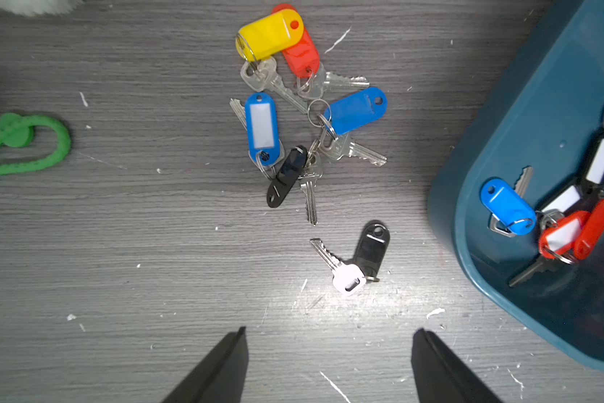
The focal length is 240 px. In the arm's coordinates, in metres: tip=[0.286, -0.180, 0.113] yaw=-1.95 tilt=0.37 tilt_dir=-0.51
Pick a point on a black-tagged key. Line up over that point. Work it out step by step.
Black-tagged key: pixel (372, 252)
Where the gripper would land: (317, 264)
Gap right in the picture ≈ 0.043 m
Gap up in the picture ≈ 0.010 m
Picture right, in the arm's axes = (cos(yaw), sin(yaw)) = (cos(-1.95), sin(-1.95)) = (-0.370, -0.929)
Picture up, in the arm's axes = (-sin(yaw), cos(yaw)) = (0.929, -0.370)
Move = gap right × picture right + gap up × picture up = 0.043 × (-0.370, -0.929) + 0.010 × (0.929, -0.370) = (-0.007, -0.044) m
Goal = tip + move = (0.286, -0.180) + (-0.007, -0.044) = (0.279, -0.224) m
Distance to move = √((-0.007)² + (-0.044)²) = 0.045 m
Already lined up (within 0.02 m)? 0.045 ≥ 0.02, so no
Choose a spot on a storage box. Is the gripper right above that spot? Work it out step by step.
Storage box: pixel (573, 82)
Where the gripper would land: (317, 264)
Gap right in the picture ≈ 0.192 m
Gap up in the picture ≈ 0.130 m
Picture right, in the arm's axes = (cos(yaw), sin(yaw)) = (cos(-1.95), sin(-1.95)) = (-0.370, -0.929)
Picture up, in the arm's axes = (-sin(yaw), cos(yaw)) = (0.929, -0.370)
Move = gap right × picture right + gap up × picture up = 0.192 × (-0.370, -0.929) + 0.130 × (0.929, -0.370) = (0.050, -0.226) m
Goal = tip + move = (0.286, -0.180) + (0.050, -0.226) = (0.336, -0.406) m
Distance to move = √(0.050² + (-0.226)²) = 0.231 m
Lined up (within 0.02 m)? 0.231 ≥ 0.02, so no
